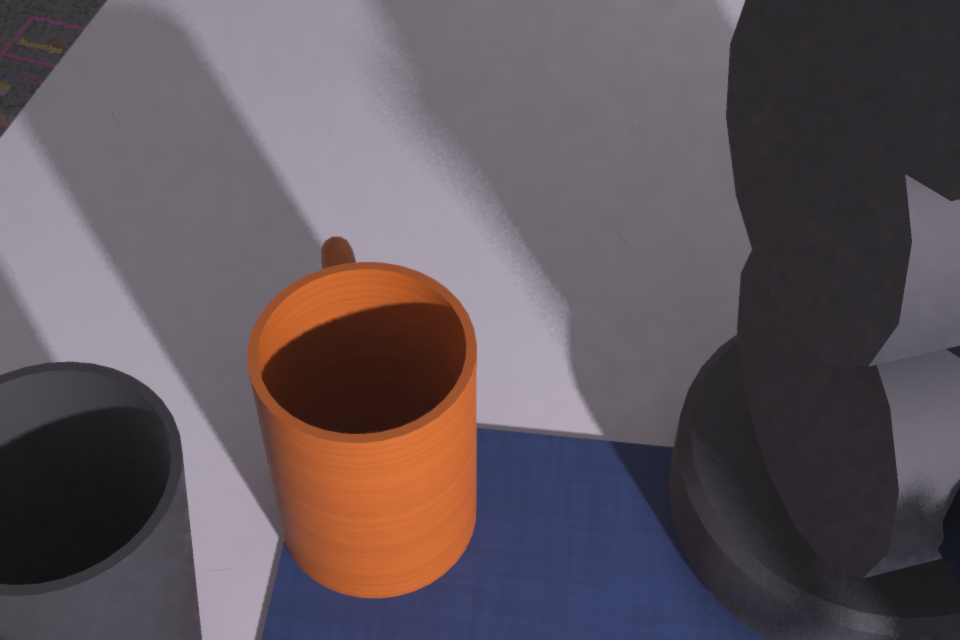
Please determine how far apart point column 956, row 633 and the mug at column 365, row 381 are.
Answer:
Roughly 202 mm
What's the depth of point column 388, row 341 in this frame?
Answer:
Roughly 453 mm
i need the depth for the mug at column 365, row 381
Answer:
Roughly 470 mm
